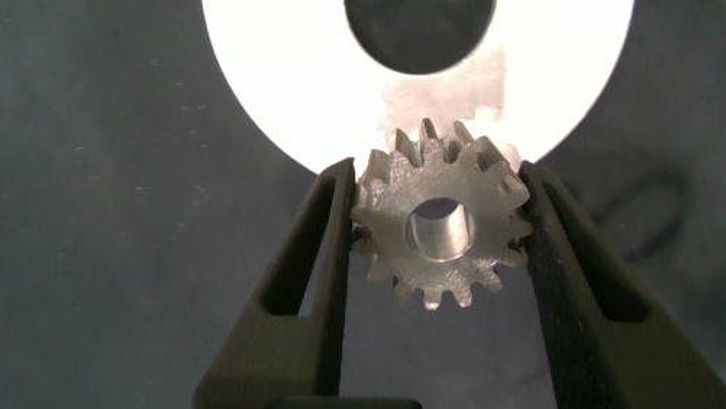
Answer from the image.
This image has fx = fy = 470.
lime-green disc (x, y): no lime-green disc in this image
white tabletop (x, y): not found
